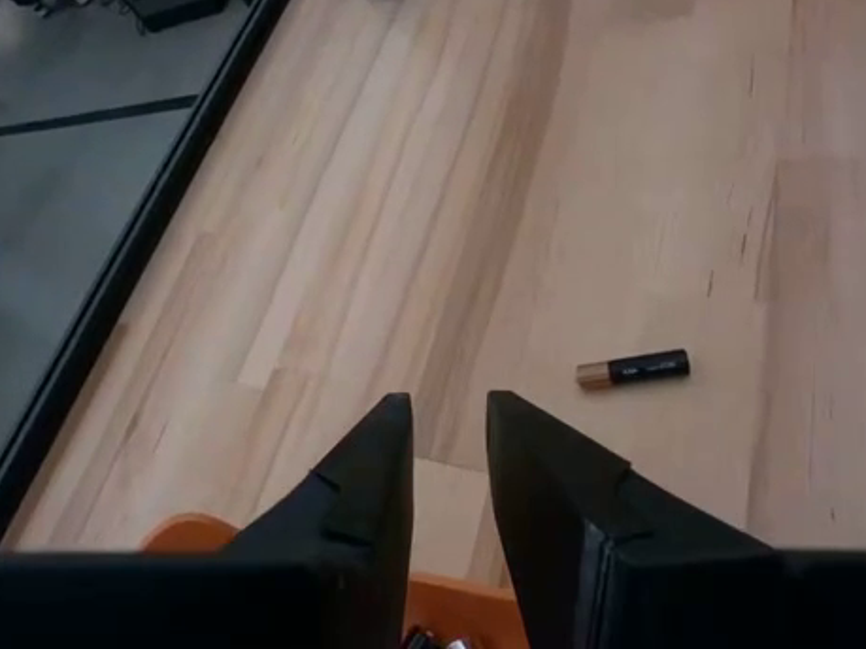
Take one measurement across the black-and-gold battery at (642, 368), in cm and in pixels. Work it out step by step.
Real size ~ 4.3 cm
Opposite edges: (576, 379), (690, 361)
Size in the image = sqrt((690 - 576)**2 + (379 - 361)**2) = 115 px
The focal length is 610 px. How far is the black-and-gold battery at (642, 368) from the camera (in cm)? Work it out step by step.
Distance from the camera = focal length * real size / size in the image = 610 * 4.3 / 115 = 22.8 cm
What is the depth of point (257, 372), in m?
0.34
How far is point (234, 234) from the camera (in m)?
0.42
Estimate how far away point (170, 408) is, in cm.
36.3
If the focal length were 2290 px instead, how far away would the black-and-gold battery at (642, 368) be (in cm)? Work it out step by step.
Distance from the camera = focal length * real size / size in the image = 2290 * 4.3 / 115 = 85.6 cm
